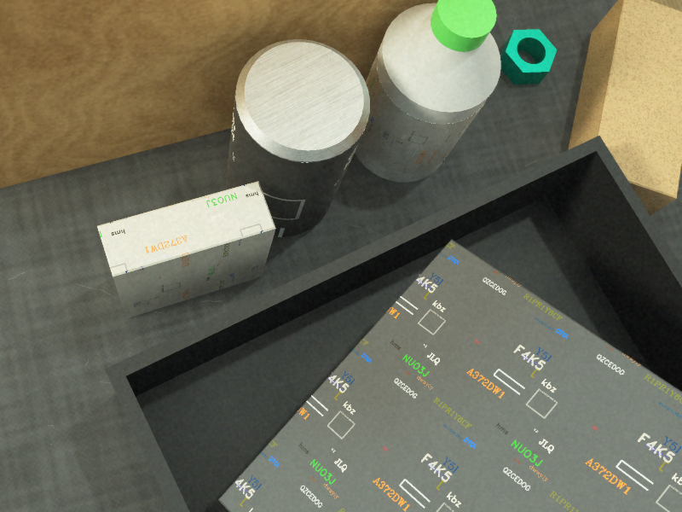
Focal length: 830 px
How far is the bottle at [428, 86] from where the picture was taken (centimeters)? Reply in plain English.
Somewhere near 43.2cm.
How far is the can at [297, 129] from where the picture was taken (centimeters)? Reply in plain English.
Somewhere near 39.6cm.
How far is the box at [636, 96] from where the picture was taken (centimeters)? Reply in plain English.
Somewhere near 52.2cm.
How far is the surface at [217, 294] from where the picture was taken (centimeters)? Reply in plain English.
Somewhere near 49.0cm.
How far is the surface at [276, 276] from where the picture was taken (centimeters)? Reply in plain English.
Somewhere near 50.0cm.
